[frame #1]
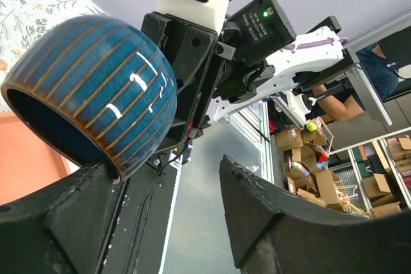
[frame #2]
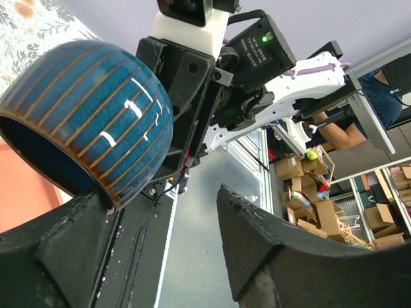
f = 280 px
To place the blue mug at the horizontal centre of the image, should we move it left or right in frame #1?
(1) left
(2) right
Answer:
2
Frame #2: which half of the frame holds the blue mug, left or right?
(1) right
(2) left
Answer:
2
